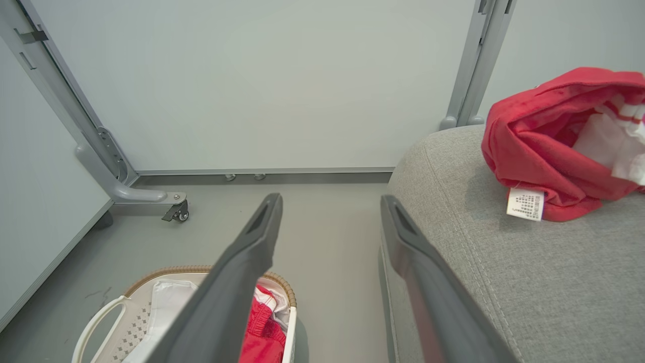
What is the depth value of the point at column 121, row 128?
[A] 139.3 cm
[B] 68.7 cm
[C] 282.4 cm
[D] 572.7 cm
B

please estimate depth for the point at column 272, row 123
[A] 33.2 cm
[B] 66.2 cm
B

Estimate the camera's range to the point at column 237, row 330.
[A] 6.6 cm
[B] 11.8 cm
A

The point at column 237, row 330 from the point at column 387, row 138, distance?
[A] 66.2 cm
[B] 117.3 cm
A

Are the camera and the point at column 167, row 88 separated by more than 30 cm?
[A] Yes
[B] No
A

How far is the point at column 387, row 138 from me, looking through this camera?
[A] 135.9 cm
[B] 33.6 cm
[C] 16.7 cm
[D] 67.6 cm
D

